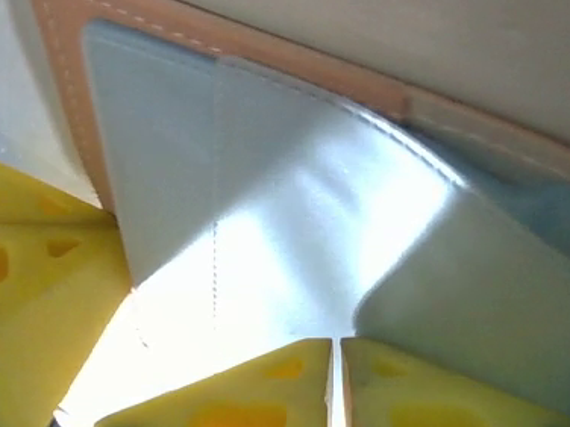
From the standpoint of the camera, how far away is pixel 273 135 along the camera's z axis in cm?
7.5

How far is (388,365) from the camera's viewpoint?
82 mm

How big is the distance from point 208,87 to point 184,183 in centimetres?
2.2

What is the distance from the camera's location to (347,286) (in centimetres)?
8.6

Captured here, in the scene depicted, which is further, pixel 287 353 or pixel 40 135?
pixel 40 135

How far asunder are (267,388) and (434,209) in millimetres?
30

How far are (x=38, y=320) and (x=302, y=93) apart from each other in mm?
63

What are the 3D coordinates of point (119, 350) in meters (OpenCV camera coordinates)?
(-0.047, 0.039, 0.178)

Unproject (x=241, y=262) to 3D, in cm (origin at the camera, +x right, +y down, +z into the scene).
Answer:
(-0.7, 0.8, 9.9)

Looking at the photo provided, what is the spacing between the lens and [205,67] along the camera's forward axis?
75 mm

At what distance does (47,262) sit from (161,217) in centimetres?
2.2

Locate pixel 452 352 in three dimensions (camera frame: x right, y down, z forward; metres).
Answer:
(0.022, 0.018, 0.080)

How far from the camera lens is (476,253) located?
0.067 meters

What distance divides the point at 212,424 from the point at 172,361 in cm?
8.0

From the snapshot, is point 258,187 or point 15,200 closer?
point 258,187

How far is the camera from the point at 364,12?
0.061 m

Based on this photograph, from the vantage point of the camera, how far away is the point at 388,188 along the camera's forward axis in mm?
69

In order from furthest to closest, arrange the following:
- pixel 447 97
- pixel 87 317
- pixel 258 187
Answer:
1. pixel 87 317
2. pixel 258 187
3. pixel 447 97

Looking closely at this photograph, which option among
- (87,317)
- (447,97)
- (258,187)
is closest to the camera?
(447,97)

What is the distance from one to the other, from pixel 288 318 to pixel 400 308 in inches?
1.00

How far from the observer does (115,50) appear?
0.083m

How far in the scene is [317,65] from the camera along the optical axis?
2.62 inches

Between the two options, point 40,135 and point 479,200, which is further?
point 40,135
